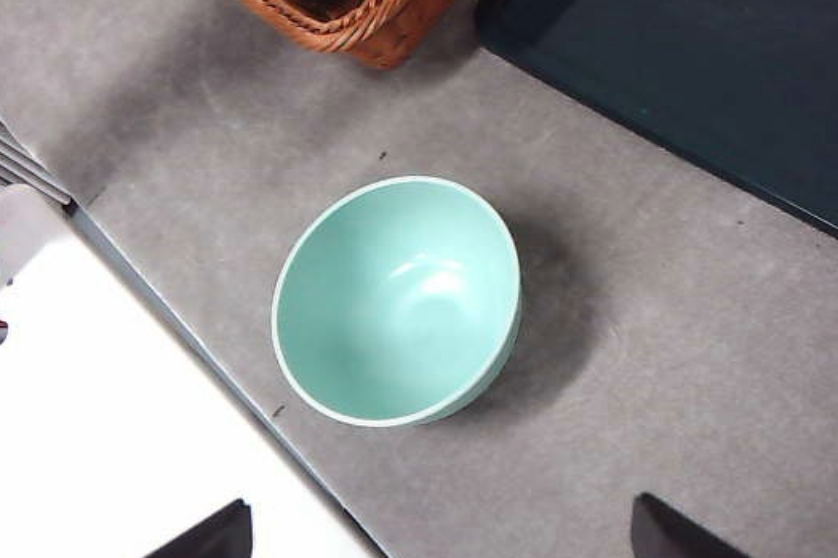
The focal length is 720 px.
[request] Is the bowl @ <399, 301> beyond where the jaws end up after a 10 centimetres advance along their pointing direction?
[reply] Yep
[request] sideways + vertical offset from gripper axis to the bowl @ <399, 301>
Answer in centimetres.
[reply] Move the gripper 2.3 centimetres left and 4.3 centimetres down.
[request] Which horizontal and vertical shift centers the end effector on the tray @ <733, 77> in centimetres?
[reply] It needs 14.2 centimetres right and 6.7 centimetres up.
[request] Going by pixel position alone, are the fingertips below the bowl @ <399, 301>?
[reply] Yep.
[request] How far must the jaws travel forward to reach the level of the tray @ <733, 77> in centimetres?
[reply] The tray @ <733, 77>: 27.2 centimetres.
